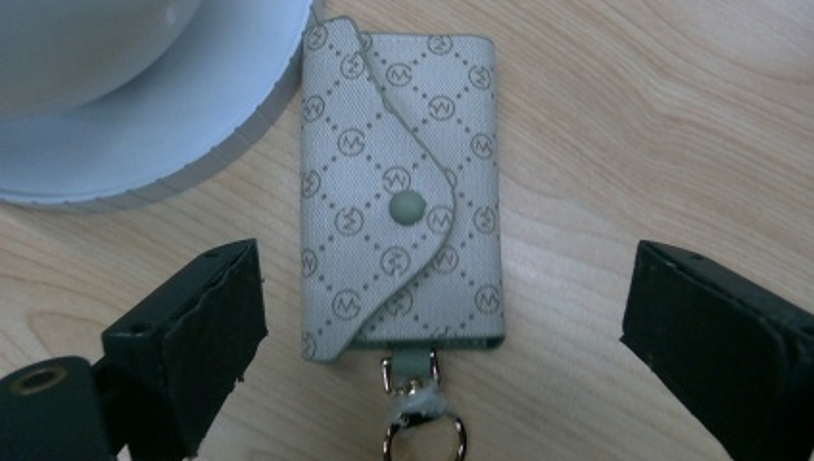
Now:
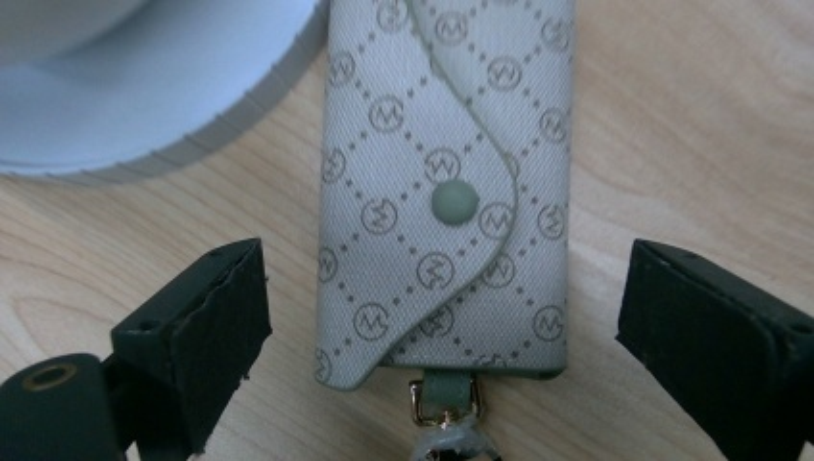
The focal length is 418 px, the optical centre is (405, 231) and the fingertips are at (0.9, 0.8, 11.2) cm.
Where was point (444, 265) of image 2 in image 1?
[402, 257]
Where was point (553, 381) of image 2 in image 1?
[498, 352]
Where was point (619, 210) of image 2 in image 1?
[542, 210]
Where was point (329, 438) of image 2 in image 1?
[314, 416]
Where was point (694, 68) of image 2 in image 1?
[590, 98]
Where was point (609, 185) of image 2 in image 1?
[533, 191]
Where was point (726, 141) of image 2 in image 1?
[618, 153]
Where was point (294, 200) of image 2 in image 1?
[277, 216]
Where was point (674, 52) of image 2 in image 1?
[575, 87]
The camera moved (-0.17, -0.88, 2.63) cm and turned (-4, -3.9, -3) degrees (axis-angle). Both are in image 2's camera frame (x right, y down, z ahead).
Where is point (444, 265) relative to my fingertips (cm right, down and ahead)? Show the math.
Same point in image 1: (402, 257)
Lens distortion: small
Without the rotation = (402, 257) rotated by (4, 3.9, 3) degrees = (430, 228)
Shift in y = 228 − 265 = -37 px
Pixels from centre = 228 − 231 = -3 px
Depth = (focal length × move down − pixels from centre × move ahead) / shift = (418 × (-0.88) − (-3) × 2.63) / (-37) = (-367.84 − (-7.89)) / (-37) = -359.95 / (-37) = 9.7 cm
Right of the camera = (x − centre x) × depth / focal length = (444 − 405) × 9.7 / 418 = 0.9 cm
Down from the camera = (y − centre y) × depth / focal length = (265 − 231) × 9.7 / 418 = 0.8 cm
Offset = (right, down, depth) − fingertips = (0.9, 0.8, 9.7) − (0.9, 0.8, 11.2) = (0.0, 0.0, -1.5) cm
Between the fingers? yes
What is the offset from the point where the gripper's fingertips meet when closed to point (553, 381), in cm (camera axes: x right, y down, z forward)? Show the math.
Same point in image 1: (498, 352)
Lens distortion: small
Without the rotation = (498, 352) rotated by (4, 3.9, 3) degrees = (521, 328)
Shift in y = 328 − 381 = -53 px
Pixels from centre = 328 − 231 = 97 px
Depth = (focal length × move down − pixels from centre × move ahead) / shift = (418 × (-0.88) − 97 × 2.63) / (-53) = (-367.84 − 255.11) / (-53) = -622.95 / (-53) = 11.8 cm
Right of the camera = (x − centre x) × depth / focal length = (553 − 405) × 11.8 / 418 = 4.2 cm
Down from the camera = (y − centre y) × depth / focal length = (381 − 231) × 11.8 / 418 = 4.2 cm
Offset = (right, down, depth) − fingertips = (4.2, 4.2, 11.8) − (0.9, 0.8, 11.2) = (3.3, 3.4, 0.6) cm
Between the fingers? no
